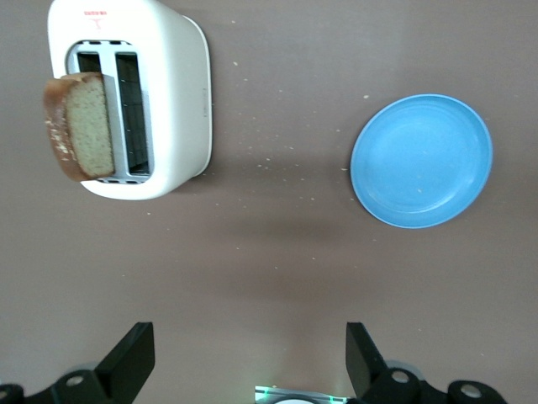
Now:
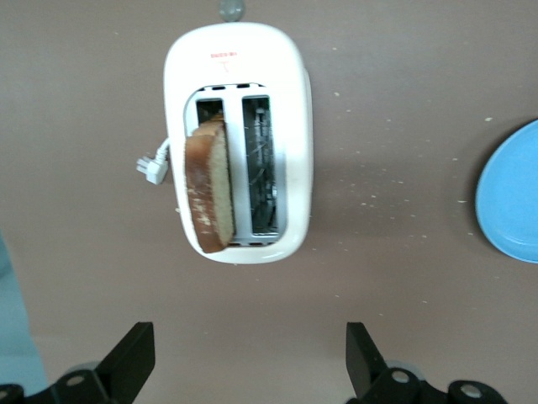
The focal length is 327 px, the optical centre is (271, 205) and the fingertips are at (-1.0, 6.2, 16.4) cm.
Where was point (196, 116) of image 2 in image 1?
[77, 66]
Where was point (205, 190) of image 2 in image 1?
[61, 123]
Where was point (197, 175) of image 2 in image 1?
[54, 109]
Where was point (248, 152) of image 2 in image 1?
[126, 103]
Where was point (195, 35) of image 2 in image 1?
out of view
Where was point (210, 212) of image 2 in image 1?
[67, 142]
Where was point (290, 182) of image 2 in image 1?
[155, 129]
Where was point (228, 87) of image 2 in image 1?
[102, 43]
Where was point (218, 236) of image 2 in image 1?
[78, 164]
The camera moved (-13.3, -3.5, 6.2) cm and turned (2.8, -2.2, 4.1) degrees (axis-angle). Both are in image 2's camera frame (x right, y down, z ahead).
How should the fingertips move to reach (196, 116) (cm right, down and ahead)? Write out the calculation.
Same point in image 1: (77, 66)
Lens distortion: small
Corrected for the turn = (77, 66) rotated by (-2.8, 2.2, -4.1) degrees = (88, 100)
Parallax in x = 88 - 196 = -108 px
Pixels from centre = 88 - 271 = -183 px
Depth = (focal length × move right - pixels from centre × move ahead) / parallax = (327 × (-13.3) - (-183) × 6.2) / (-108) = (-4349.1 - (-1134.6)) / (-108) = -3214.5 / (-108) = 29.8 cm
Right of the camera = (x - centre x) × depth / focal length = (196 - 271) × 29.8 / 327 = -6.8 cm
Down from the camera = (y - centre y) × depth / focal length = (116 - 205) × 29.8 / 327 = -8.1 cm
Offset = (right, down, depth) - fingertips = (-6.8, -8.1, 29.8) - (-1.0, 6.2, 16.4) = (-5.8, -14.3, 13.4) cm
Would closing now pinch that exact spot? no
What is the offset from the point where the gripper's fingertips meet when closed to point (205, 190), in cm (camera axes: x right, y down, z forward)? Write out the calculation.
Same point in image 1: (61, 123)
Lens distortion: small
Corrected for the turn = (61, 123) rotated by (-2.8, 2.2, -4.1) degrees = (76, 156)
Parallax in x = 76 - 205 = -129 px
Pixels from centre = 76 - 271 = -195 px
Depth = (focal length × move right - pixels from centre × move ahead) / parallax = (327 × (-13.3) - (-195) × 6.2) / (-129) = (-4349.1 - (-1209)) / (-129) = -3140.1 / (-129) = 24.3 cm
Right of the camera = (x - centre x) × depth / focal length = (205 - 271) × 24.3 / 327 = -4.9 cm
Down from the camera = (y - centre y) × depth / focal length = (190 - 205) × 24.3 / 327 = -1.1 cm
Offset = (right, down, depth) - fingertips = (-4.9, -1.1, 24.3) - (-1.0, 6.2, 16.4) = (-3.9, -7.3, 7.9) cm
Would closing now pinch that exact spot? no
